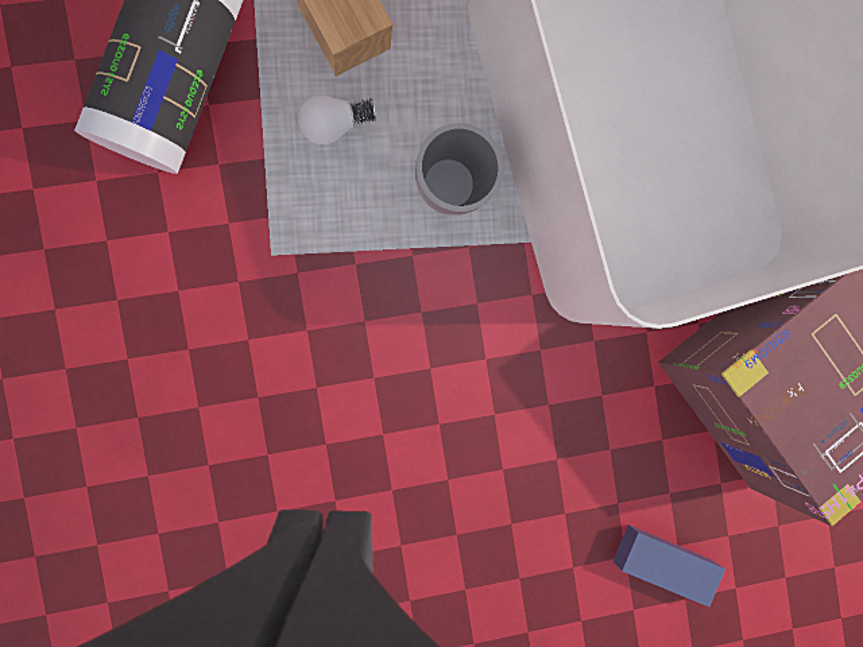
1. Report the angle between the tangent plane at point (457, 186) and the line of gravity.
Approx. 90°.
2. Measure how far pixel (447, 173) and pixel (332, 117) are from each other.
Approx. 4 in.
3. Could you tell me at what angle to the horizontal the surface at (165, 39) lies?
Approx. 17°.
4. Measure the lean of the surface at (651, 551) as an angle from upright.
Approx. 90°.
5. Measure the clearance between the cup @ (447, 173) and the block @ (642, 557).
Approx. 11 in.
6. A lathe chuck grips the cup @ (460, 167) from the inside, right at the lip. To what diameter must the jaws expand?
Approx. 2 in.
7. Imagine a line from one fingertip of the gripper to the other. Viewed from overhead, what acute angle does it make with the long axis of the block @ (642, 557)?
Approx. 23°.
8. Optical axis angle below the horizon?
Approx. 84°.
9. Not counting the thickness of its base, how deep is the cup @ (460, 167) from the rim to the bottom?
Approx. 2 in.
